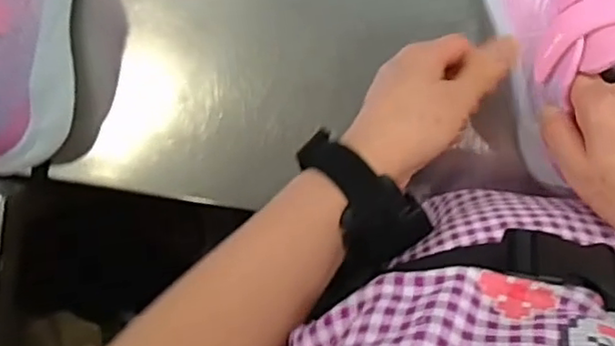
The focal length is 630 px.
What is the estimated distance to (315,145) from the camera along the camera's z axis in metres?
0.345

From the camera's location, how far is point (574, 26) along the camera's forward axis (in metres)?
0.328

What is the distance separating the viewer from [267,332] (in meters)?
0.306

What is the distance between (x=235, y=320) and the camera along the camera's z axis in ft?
0.978

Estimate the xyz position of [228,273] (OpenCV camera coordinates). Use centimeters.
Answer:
(-3.4, 4.5, 30.4)

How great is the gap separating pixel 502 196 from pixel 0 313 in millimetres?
382

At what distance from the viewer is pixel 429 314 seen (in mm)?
248

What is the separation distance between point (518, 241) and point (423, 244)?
6.1cm

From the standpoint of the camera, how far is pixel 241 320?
0.981 ft

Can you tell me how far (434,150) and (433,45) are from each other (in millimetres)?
72

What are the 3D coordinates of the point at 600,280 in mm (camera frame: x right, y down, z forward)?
(138, 51, 283)

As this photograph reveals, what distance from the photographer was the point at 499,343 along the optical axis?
0.773ft

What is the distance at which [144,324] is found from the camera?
29.7cm

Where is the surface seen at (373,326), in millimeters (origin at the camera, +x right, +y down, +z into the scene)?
(28, 61, 257)

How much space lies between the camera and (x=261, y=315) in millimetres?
304
